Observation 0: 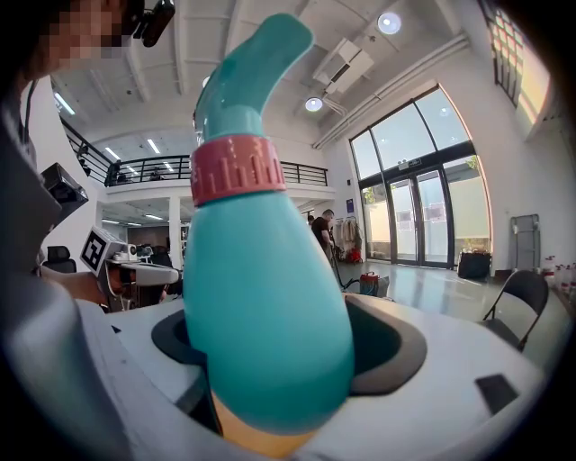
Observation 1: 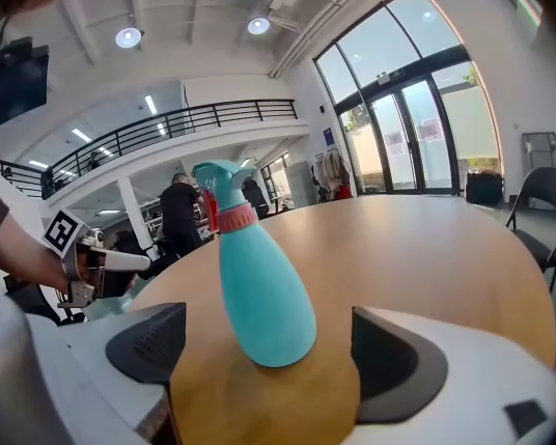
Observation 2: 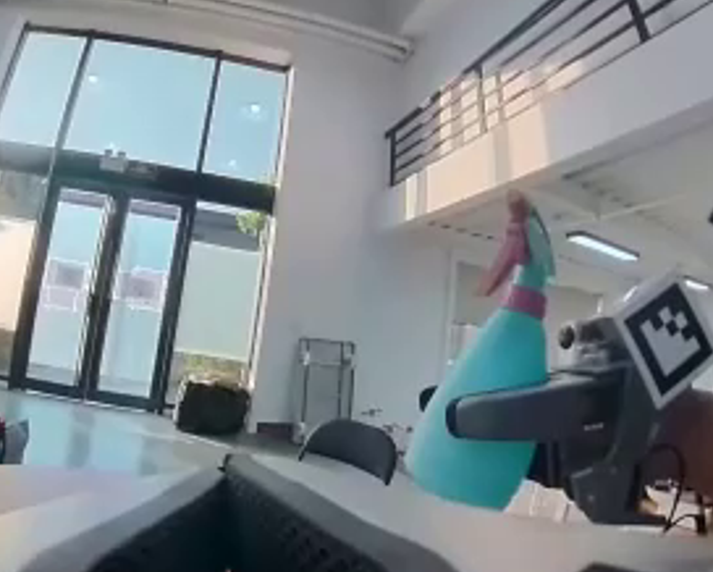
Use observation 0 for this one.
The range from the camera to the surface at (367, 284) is 1.72 m.
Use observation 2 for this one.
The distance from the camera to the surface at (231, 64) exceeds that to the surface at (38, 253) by 1.04 m.
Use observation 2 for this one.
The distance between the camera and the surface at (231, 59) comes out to 4.07 m.
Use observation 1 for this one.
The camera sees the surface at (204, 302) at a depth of 0.25 m.
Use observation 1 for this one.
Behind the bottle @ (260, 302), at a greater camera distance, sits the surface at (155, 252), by 2.65 m.
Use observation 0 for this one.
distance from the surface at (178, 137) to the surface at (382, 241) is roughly 8.07 m
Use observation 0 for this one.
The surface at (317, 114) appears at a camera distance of 4.17 m.
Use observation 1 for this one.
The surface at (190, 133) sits 3.17 m from the camera.
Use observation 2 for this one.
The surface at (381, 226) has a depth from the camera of 4.24 m.
